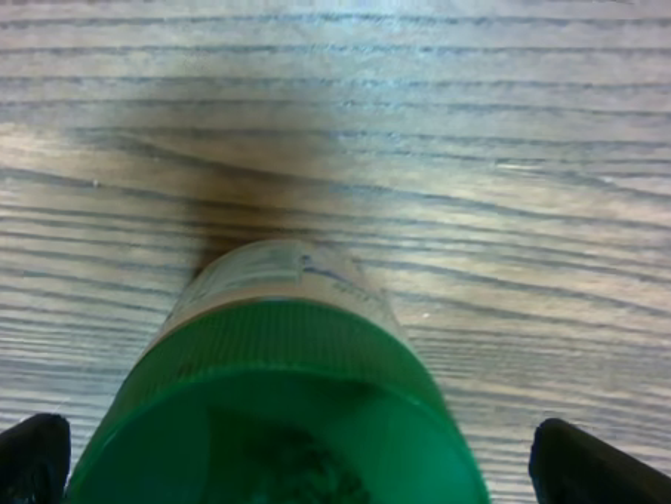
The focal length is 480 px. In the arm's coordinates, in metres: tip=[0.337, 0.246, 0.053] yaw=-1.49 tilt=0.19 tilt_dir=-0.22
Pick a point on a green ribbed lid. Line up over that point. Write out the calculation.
Green ribbed lid: pixel (276, 430)
Going straight down, the gripper lands at: (293, 330)
Error right in the picture: about -0.005 m
Error up in the picture: about 0.016 m, after correcting for the viewing angle (in raw pixels, the point is below the landing spot)
Picture right, in the arm's axes = (cos(yaw), sin(yaw)) = (cos(-1.49), sin(-1.49)) = (0.081, -0.997)
Picture up, in the arm's axes = (-sin(yaw), cos(yaw)) = (0.997, 0.081)
Move = error right * picture right + error up * picture up = -0.005 * (0.081, -0.997) + 0.016 * (0.997, 0.081) = (0.016, 0.006) m
Goal = tip + move = (0.337, 0.246) + (0.016, 0.006) = (0.353, 0.252) m
Distance to move = sqrt(0.016^2 + 0.006^2) = 0.017 m
Lined up to begin with (within 0.02 m)? 0.017 < 0.02, so yes
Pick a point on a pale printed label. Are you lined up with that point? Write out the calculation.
Pale printed label: pixel (240, 274)
Going straight down, the gripper lands at: (293, 330)
Error right in the picture: about -0.013 m
Error up in the picture: about 0.027 m
Picture right, in the arm's axes = (cos(yaw), sin(yaw)) = (cos(-1.49), sin(-1.49)) = (0.081, -0.997)
Picture up, in the arm's axes = (-sin(yaw), cos(yaw)) = (0.997, 0.081)
Move = error right * picture right + error up * picture up = -0.013 * (0.081, -0.997) + 0.027 * (0.997, 0.081) = (0.026, 0.015) m
Goal = tip + move = (0.337, 0.246) + (0.026, 0.015) = (0.363, 0.261) m
Distance to move = sqrt(0.026^2 + 0.015^2) = 0.030 m
Lined up (within 0.02 m)? 0.030 >= 0.02, so no
